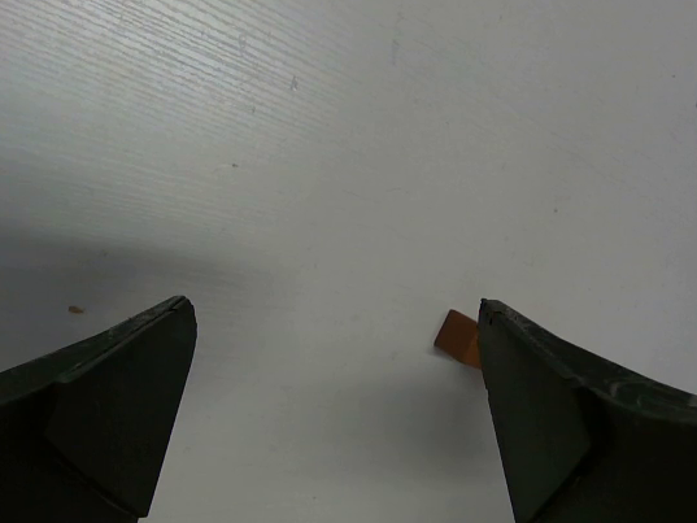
Q1. Of pixel (135, 182) and pixel (232, 336), which has the smaller depth?
A1. Pixel (135, 182)

Q2. Is pixel (380, 186) at a shallower depth than pixel (454, 514)?
A2. Yes

Q3. How far is pixel (417, 223) from where the picture was taken, in inches? Roughly is fine.
A3. 13 inches

Q4. What distance is there between pixel (361, 413) and pixel (417, 223), in inches? Roughly is fine.
A4. 5 inches

